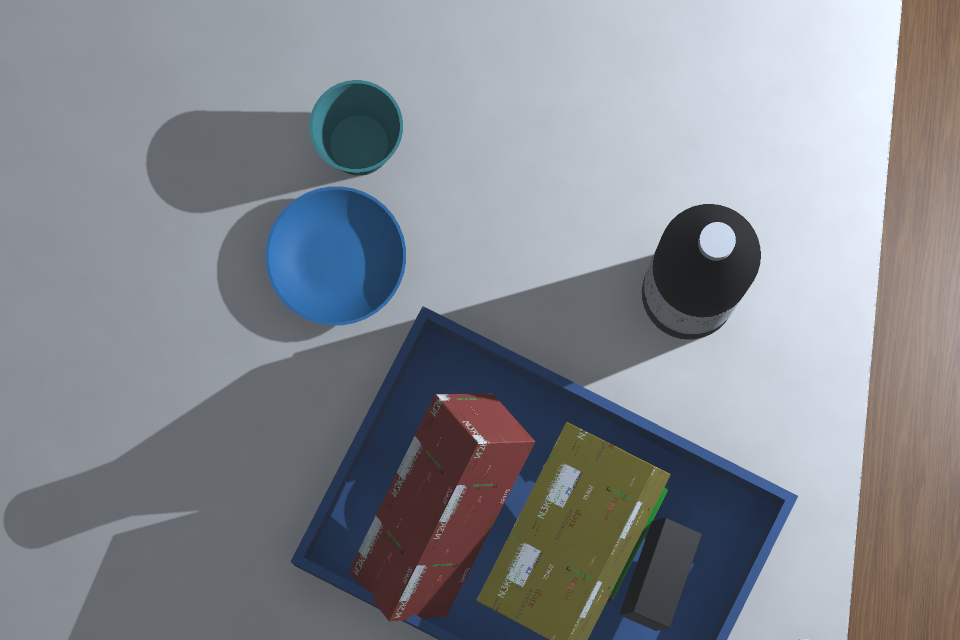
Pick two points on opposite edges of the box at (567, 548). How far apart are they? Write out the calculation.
Real size ≈ 17.6 cm
Edge pixels: (528, 627), (618, 448)
Size in pixels = √((618 - 528)² + (627 - 448)²) = 200 px
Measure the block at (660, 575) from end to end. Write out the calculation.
Real size ≈ 9.7 cm
Edge pixels: (643, 625), (678, 523)
Size in pixels = √((678 - 643)² + (625 - 523)²) = 108 px
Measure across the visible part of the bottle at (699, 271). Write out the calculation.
Real size ≈ 8.4 cm
Edge pixels: (656, 250), (744, 294)
Size in pixels = √((744 - 656)² + (294 - 250)²) = 98 px
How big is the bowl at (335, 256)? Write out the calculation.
Real size ≈ 13.0 cm
Edge pixels: (265, 256), (405, 256)
Size in pixels = 405 - 265 = 140 px
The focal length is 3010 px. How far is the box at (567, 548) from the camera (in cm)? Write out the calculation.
Distance from the camera = focal length × real size / size in pixels = 3010 × 17.6 / 200 = 264.9 cm
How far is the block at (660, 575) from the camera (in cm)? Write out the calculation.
Distance from the camera = focal length × real size / size in pixels = 3010 × 9.7 / 108 = 270.3 cm
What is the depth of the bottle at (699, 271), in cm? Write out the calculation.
Distance from the camera = focal length × real size / size in pixels = 3010 × 8.4 / 98 = 258.0 cm
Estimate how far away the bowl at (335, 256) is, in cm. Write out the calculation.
Distance from the camera = focal length × real size / size in pixels = 3010 × 13.0 / 140 = 279.5 cm
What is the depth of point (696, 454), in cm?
271.6
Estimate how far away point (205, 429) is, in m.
2.790
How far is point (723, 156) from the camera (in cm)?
282.9
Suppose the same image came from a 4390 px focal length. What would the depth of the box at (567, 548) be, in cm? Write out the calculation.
Distance from the camera = focal length × real size / size in pixels = 4390 × 17.6 / 200 = 386.3 cm
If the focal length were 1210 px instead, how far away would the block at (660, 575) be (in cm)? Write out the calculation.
Distance from the camera = focal length × real size / size in pixels = 1210 × 9.7 / 108 = 108.7 cm
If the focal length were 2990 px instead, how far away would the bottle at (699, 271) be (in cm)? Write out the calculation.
Distance from the camera = focal length × real size / size in pixels = 2990 × 8.4 / 98 = 256.3 cm
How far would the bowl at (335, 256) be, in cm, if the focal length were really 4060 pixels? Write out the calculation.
Distance from the camera = focal length × real size / size in pixels = 4060 × 13.0 / 140 = 377.0 cm
